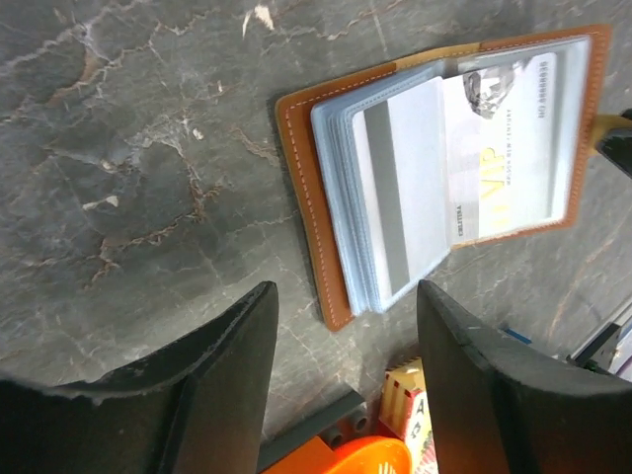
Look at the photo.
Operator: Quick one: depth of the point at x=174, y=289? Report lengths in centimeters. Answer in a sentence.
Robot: Looking through the camera, the point at x=174, y=289 is about 14.6 centimeters away.
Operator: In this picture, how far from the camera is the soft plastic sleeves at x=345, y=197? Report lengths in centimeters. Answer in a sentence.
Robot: Looking through the camera, the soft plastic sleeves at x=345, y=197 is about 16.1 centimeters away.
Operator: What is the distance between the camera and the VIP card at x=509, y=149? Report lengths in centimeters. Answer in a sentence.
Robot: The VIP card at x=509, y=149 has a depth from the camera of 19.2 centimeters.
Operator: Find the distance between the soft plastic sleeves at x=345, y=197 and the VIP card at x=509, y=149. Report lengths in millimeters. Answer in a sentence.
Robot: The distance separating the soft plastic sleeves at x=345, y=197 and the VIP card at x=509, y=149 is roughly 88 millimeters.
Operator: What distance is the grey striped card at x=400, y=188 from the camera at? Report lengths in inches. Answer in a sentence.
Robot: The depth of the grey striped card at x=400, y=188 is 6.8 inches.
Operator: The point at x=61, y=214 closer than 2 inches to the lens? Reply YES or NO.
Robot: NO.
